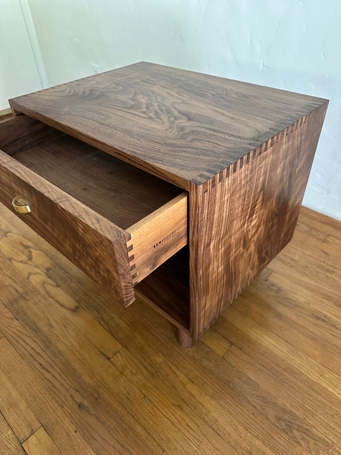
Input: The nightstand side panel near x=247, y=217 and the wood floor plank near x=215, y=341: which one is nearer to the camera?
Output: the nightstand side panel
